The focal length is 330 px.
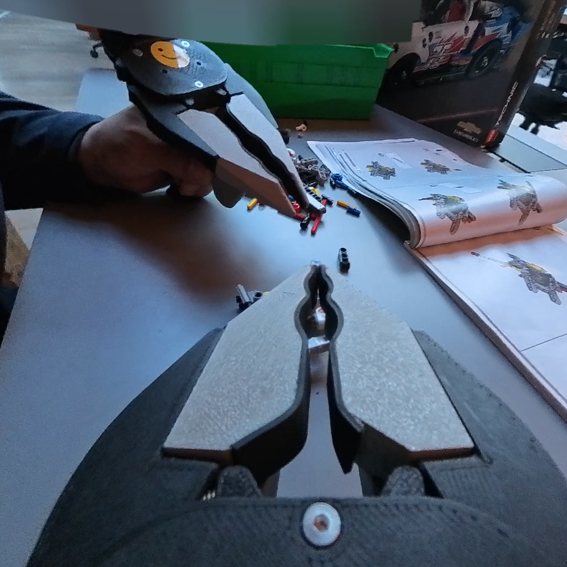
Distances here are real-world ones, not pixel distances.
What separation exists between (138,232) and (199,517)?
292mm

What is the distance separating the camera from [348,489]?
0.15m

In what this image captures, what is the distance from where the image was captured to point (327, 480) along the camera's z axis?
0.514ft

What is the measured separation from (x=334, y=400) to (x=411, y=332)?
0.03 metres

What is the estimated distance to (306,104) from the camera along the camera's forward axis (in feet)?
1.78

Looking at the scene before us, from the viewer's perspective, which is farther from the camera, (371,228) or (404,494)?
(371,228)

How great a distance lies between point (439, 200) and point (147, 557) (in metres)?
0.34

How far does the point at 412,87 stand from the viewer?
0.58 m

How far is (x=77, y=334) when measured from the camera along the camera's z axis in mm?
225

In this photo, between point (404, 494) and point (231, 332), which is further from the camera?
point (231, 332)

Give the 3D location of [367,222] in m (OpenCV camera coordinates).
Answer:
(0.091, -0.063, 0.336)

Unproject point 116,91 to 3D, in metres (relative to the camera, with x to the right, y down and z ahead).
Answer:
(-0.267, -0.314, 0.592)

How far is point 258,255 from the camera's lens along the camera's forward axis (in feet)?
0.95

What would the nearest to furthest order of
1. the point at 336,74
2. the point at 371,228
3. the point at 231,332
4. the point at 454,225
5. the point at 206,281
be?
the point at 231,332, the point at 206,281, the point at 454,225, the point at 371,228, the point at 336,74

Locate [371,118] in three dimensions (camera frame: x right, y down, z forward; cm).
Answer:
(16.2, -29.2, 58.4)

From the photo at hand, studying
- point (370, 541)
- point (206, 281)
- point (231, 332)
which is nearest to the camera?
point (370, 541)

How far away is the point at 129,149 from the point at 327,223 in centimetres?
18.5

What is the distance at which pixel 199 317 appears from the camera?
0.24m

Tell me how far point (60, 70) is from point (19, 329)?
4.07m

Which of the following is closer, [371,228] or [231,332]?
[231,332]

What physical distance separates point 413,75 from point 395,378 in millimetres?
658

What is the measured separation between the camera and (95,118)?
330mm

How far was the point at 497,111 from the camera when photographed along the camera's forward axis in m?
0.47
